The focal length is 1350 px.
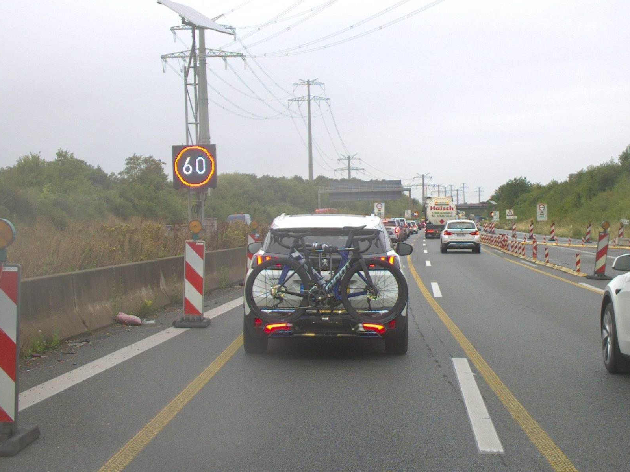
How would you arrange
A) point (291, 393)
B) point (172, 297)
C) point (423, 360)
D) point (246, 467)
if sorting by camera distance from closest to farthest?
point (246, 467) → point (291, 393) → point (423, 360) → point (172, 297)

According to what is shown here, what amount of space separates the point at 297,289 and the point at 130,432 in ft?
15.6

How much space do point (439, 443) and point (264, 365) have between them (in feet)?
15.1

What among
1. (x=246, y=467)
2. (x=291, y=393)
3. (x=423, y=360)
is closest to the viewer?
(x=246, y=467)

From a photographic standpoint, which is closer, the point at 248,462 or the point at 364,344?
the point at 248,462

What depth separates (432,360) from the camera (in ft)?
47.7

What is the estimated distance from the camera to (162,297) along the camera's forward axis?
71.7 ft

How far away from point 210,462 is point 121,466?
1.79 feet

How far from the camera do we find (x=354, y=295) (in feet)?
44.4

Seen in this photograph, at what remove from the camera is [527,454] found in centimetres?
865

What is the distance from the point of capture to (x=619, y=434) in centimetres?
958

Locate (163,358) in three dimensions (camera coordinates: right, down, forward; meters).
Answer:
(-1.63, 1.31, 14.60)

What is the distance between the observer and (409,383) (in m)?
12.7

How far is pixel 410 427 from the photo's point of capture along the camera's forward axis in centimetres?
991

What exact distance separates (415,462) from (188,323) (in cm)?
1046

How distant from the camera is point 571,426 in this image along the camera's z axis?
9.98m

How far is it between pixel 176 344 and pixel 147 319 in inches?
112

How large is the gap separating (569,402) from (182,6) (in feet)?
80.3

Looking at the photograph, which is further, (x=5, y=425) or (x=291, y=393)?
(x=291, y=393)

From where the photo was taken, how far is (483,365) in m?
14.1

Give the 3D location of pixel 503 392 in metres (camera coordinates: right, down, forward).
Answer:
(1.65, 1.37, 11.83)

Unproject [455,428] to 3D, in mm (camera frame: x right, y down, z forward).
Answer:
(1022, 1392, 9776)

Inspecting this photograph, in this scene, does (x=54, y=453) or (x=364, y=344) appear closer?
(x=54, y=453)
